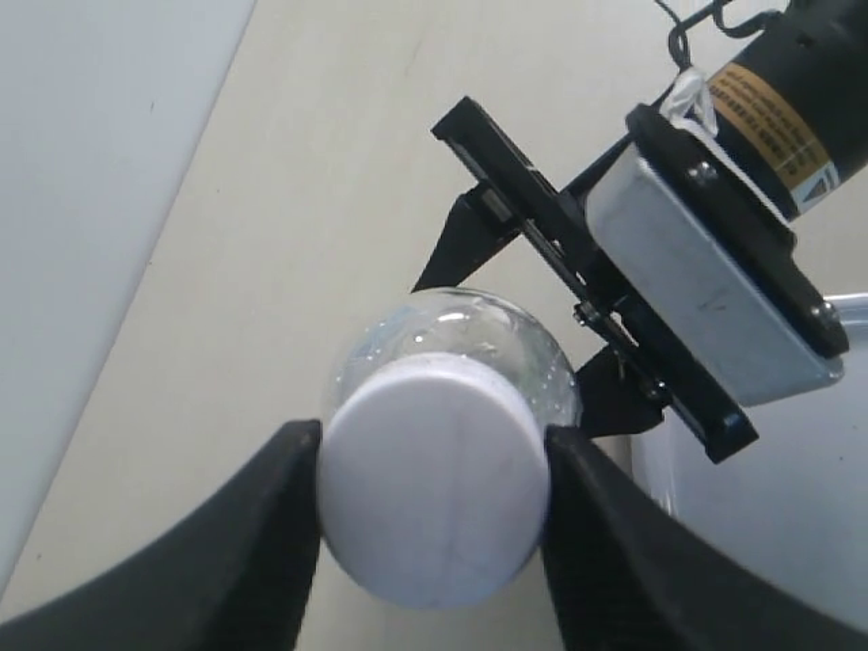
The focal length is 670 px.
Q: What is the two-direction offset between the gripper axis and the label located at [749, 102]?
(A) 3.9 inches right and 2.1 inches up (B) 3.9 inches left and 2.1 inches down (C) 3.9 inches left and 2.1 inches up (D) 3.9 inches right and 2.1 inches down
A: (A) 3.9 inches right and 2.1 inches up
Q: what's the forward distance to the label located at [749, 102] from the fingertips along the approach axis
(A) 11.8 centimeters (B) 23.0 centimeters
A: (A) 11.8 centimeters
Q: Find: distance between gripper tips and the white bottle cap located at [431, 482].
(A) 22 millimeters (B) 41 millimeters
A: (A) 22 millimeters
